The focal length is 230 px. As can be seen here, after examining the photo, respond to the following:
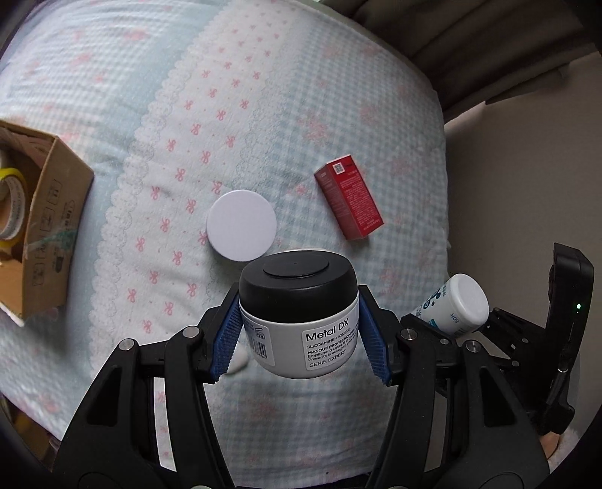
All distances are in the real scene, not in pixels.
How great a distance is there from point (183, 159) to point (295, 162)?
0.481 ft

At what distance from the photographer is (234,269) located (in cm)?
26.3

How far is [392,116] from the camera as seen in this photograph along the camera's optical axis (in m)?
0.39

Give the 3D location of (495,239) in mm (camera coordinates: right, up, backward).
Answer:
(522, -25, -462)

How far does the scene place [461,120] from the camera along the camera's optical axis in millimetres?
597

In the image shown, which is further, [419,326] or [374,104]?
[374,104]

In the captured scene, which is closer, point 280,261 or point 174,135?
point 280,261

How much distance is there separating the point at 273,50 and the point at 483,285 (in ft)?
2.36

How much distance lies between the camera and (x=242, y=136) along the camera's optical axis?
0.905 ft

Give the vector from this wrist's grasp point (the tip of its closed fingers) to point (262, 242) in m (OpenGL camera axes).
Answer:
(-0.038, 0.023, -0.095)

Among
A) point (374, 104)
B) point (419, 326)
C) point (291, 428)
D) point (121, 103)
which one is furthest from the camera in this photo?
point (374, 104)

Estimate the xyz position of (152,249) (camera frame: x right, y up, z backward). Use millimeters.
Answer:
(-170, -22, -226)

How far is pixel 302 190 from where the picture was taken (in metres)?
0.30

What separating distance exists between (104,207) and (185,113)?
0.16m

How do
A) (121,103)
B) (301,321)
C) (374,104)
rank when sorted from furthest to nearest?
(374,104)
(121,103)
(301,321)

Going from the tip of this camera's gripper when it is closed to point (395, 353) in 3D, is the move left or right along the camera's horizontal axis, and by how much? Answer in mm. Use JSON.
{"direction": "right", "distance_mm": 32}

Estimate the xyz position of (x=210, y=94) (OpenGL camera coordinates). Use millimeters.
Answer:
(-124, 186, -261)

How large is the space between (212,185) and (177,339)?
22.2 cm

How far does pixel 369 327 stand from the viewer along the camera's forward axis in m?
0.09

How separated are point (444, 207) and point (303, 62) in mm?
396

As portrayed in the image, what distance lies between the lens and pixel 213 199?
0.849 feet

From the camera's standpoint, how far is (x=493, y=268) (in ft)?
1.48

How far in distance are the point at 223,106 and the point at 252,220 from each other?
17.3 centimetres

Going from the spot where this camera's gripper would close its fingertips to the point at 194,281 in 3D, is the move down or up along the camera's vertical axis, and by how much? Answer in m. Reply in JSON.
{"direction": "down", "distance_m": 0.024}

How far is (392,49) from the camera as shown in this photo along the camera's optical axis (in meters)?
0.47

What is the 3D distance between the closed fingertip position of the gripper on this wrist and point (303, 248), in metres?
0.17
